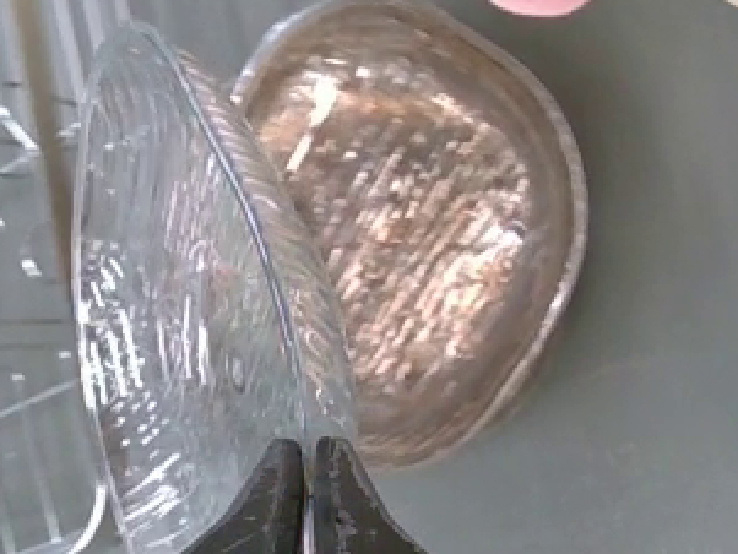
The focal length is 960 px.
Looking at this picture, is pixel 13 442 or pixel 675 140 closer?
pixel 675 140

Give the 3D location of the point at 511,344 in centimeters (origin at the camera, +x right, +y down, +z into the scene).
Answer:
(4.6, 2.2, 31.1)

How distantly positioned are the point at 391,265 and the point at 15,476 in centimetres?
24.2

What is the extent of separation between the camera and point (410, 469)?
357mm

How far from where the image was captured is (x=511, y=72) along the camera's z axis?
1.027ft

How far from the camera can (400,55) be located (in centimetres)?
32.0

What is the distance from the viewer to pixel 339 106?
33.2 cm

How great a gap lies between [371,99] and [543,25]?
7.5cm

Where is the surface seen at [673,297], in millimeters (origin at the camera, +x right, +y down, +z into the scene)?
(100, 7, 320)

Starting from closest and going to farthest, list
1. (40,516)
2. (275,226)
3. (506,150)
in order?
(275,226), (506,150), (40,516)

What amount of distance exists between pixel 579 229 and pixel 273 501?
0.22 m

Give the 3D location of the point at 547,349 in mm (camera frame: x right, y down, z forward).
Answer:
(62, 26, 337)

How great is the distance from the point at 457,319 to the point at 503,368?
22 mm

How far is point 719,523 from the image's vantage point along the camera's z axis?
0.30m

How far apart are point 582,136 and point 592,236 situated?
0.04 m

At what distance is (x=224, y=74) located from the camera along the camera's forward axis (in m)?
0.42

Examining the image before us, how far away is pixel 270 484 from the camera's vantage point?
11.7 cm

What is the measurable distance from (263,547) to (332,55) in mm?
256

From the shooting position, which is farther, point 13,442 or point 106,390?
point 13,442

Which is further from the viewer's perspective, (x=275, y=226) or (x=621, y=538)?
(x=621, y=538)

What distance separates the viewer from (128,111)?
7.77 inches

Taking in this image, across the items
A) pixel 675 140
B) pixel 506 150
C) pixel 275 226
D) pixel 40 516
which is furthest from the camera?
pixel 40 516

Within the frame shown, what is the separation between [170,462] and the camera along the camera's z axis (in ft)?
0.64
